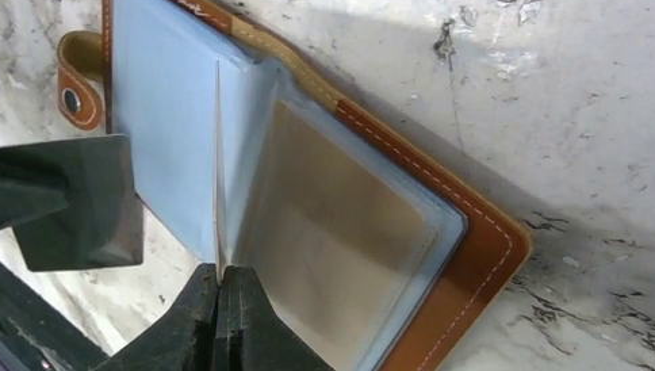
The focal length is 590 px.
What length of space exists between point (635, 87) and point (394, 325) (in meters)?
0.087

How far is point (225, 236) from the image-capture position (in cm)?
19.4

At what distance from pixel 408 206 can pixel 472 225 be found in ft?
0.053

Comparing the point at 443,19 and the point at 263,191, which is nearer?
the point at 443,19

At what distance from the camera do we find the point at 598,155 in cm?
12.9

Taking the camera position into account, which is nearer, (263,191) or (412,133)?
(412,133)

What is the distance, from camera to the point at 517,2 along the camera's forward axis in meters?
0.126

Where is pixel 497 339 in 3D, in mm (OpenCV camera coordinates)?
(46, 42, 165)

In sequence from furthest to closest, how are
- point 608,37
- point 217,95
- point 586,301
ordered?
point 217,95 → point 586,301 → point 608,37

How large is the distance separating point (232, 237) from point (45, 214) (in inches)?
3.54

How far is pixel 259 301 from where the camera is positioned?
0.111 metres

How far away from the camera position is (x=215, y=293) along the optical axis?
0.383ft

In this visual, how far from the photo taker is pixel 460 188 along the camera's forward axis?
5.75 inches

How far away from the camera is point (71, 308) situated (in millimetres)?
365

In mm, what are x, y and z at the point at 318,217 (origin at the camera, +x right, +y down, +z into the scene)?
(-3, 9, 173)

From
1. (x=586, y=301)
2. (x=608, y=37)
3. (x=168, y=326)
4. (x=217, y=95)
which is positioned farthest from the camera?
(x=217, y=95)

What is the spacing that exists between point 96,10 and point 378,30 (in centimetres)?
12.1

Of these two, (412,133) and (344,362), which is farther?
(344,362)

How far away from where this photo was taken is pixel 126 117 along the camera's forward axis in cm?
20.6

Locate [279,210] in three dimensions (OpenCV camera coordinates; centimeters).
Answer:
(-1.5, 0.8, 18.3)

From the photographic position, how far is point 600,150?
0.129 meters

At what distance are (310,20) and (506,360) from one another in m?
0.107

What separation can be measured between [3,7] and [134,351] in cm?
23.3
